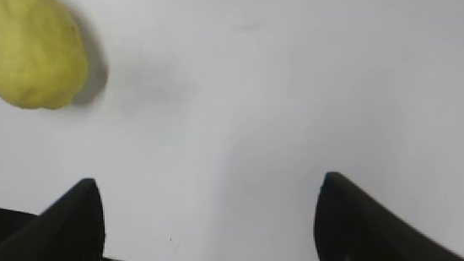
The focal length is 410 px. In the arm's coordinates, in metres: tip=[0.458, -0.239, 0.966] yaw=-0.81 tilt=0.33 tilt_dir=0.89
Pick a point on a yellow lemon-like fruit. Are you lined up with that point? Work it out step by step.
Yellow lemon-like fruit: at (24, 42)
Spot straight below the gripper: (216, 138)
Gap right in the image ~ -0.095 m
Gap up in the image ~ 0.058 m
Image right, in the arm's axes = (cos(yaw), sin(yaw)) = (cos(-0.81), sin(-0.81)) = (0.689, -0.724)
Image up, in the arm's axes = (-sin(yaw), cos(yaw)) = (0.724, 0.689)
Move = gap right * image right + gap up * image up = -0.095 * (0.689, -0.724) + 0.058 * (0.724, 0.689) = (-0.023, 0.109) m
Target = tip + move = (0.458, -0.239) + (-0.023, 0.109) = (0.435, -0.130) m
Length of the move = sqrt((-0.023)**2 + 0.109**2) = 0.111 m
Lined up (within 0.02 m)? 0.111 >= 0.02, so no
